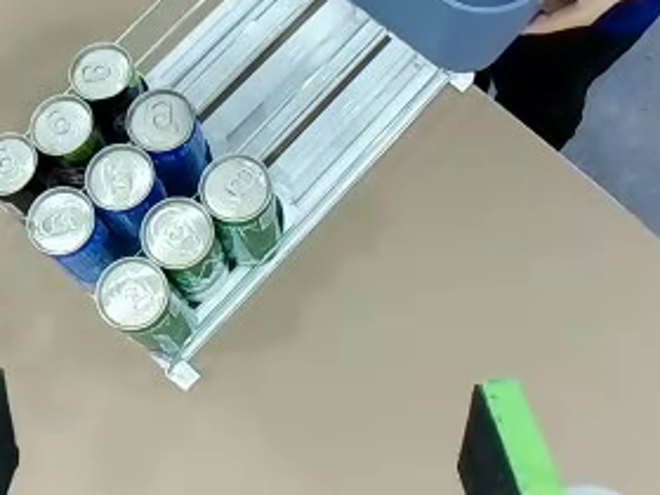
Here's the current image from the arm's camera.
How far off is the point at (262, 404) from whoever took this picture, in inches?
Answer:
27.4 in.
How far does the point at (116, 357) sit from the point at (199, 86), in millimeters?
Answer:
256 mm.
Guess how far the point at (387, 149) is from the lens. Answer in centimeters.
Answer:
75.2 cm.
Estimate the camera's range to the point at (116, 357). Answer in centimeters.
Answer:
70.7 cm.
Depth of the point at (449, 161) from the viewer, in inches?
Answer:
29.5 in.
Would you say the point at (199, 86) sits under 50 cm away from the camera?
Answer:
Nope.
